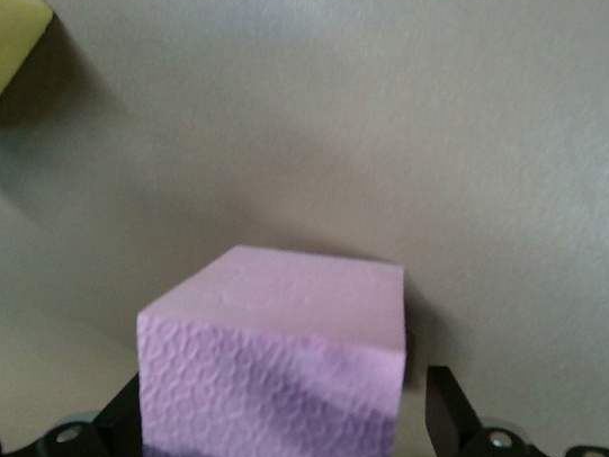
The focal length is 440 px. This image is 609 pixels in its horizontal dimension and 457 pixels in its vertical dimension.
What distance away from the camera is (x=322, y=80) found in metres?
0.139

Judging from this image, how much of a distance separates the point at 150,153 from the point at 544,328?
14.8 centimetres

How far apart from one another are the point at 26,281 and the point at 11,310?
15 millimetres

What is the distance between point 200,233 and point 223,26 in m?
0.071

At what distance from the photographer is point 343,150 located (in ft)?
0.467

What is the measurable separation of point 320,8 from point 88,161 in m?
0.099

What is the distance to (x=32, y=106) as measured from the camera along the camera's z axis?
0.162 m

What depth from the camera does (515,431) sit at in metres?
0.105

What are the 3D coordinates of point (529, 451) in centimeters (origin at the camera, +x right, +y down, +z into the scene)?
(5.3, 5.3, 10.1)

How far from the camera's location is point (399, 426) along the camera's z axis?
160 millimetres

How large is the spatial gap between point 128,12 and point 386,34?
0.086 m

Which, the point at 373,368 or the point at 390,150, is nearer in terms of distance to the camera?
the point at 373,368

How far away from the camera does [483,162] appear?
13.4 centimetres

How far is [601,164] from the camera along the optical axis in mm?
127

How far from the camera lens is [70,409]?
189 millimetres

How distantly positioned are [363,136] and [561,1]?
69mm

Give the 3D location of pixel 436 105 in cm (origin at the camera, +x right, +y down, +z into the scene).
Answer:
(4.1, -3.8, 13.3)

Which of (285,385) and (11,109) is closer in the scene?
(285,385)

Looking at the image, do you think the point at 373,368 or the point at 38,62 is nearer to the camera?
the point at 373,368

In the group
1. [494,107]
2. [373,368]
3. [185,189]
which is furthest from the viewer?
[185,189]

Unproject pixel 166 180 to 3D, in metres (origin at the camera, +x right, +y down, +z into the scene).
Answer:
(-0.049, -0.017, 0.158)

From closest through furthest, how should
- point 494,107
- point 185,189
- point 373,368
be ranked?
point 373,368
point 494,107
point 185,189

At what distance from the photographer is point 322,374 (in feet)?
0.301
